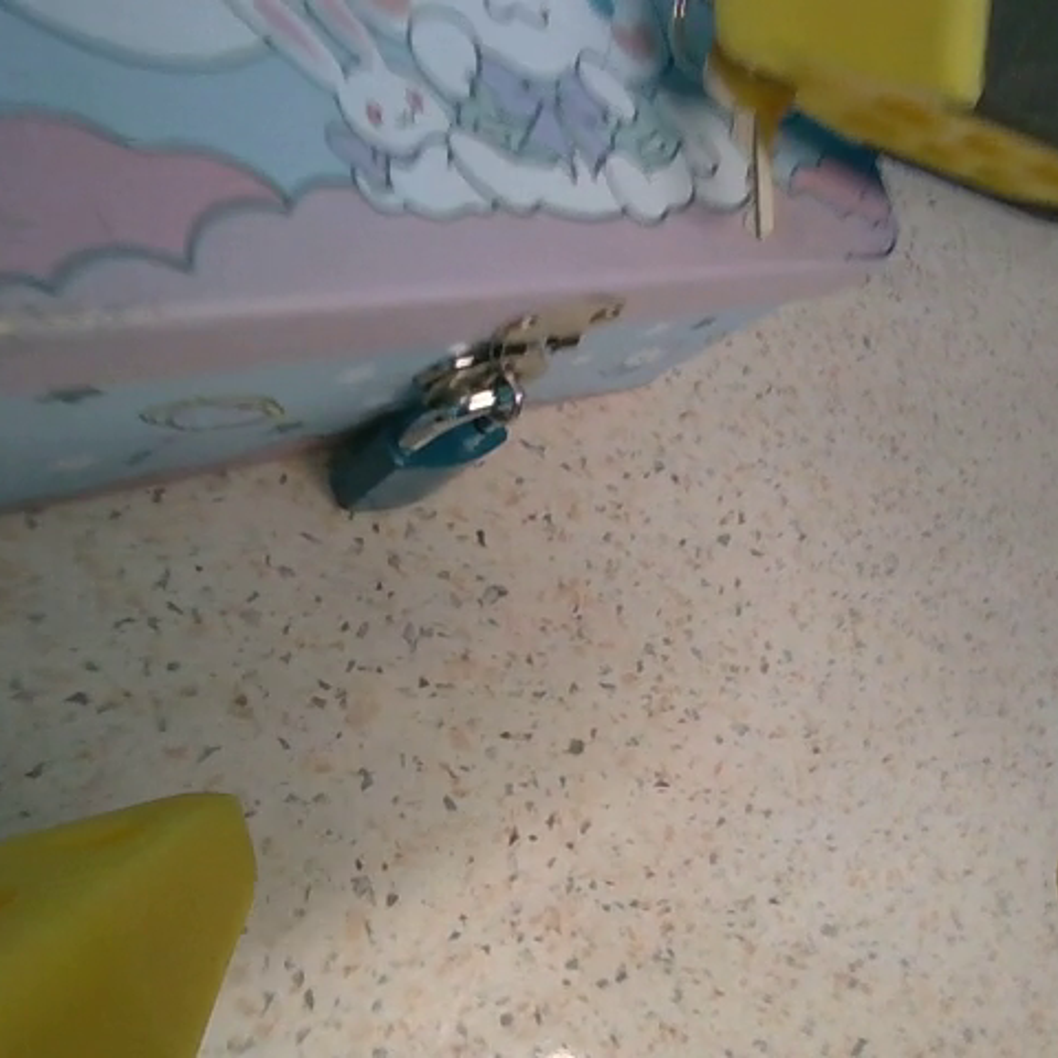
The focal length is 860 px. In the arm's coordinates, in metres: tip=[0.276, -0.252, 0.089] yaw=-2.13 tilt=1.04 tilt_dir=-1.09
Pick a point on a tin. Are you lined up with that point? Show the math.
Tin: at (201, 265)
Spot straight below the gripper: (364, 842)
Error right in the picture: about -0.054 m
Error up in the picture: about 0.051 m
Picture right, in the arm's axes = (cos(yaw), sin(yaw)) = (cos(-2.13), sin(-2.13)) = (-0.531, -0.848)
Picture up, in the arm's axes = (-sin(yaw), cos(yaw)) = (0.848, -0.531)
Move = error right * picture right + error up * picture up = -0.054 * (-0.531, -0.848) + 0.051 * (0.848, -0.531) = (0.072, 0.019) m
Target = tip + move = (0.276, -0.252) + (0.072, 0.019) = (0.348, -0.233) m
Distance to move = sqrt(0.072^2 + 0.019^2) = 0.074 m
Lined up (within 0.02 m)? 0.074 >= 0.02, so no
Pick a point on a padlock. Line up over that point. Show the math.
Padlock: at (426, 441)
Spot straight below the gripper: (364, 842)
Error right in the picture: about -0.010 m, ignoring height (the point only appears right of the landing spot because of the viewpoint)
Error up in the picture: about 0.063 m
Picture right, in the arm's axes = (cos(yaw), sin(yaw)) = (cos(-2.13), sin(-2.13)) = (-0.531, -0.848)
Picture up, in the arm's axes = (-sin(yaw), cos(yaw)) = (0.848, -0.531)
Move = error right * picture right + error up * picture up = -0.010 * (-0.531, -0.848) + 0.063 * (0.848, -0.531) = (0.059, -0.025) m
Target = tip + move = (0.276, -0.252) + (0.059, -0.025) = (0.335, -0.277) m
Distance to move = sqrt(0.059^2 + (-0.025)^2) = 0.064 m
Already lined up (within 0.02 m)? 0.064 >= 0.02, so no
